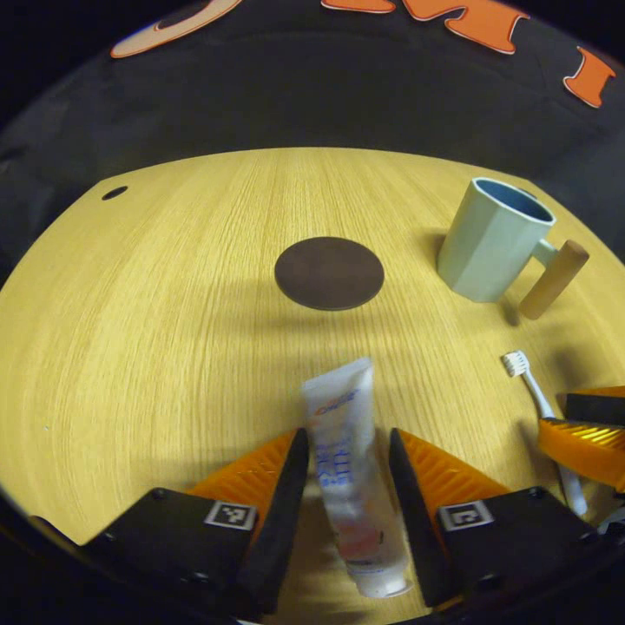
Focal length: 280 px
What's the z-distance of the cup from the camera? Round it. 7 in.
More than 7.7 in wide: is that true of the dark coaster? No.
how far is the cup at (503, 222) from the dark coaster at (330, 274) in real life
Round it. 6 in.
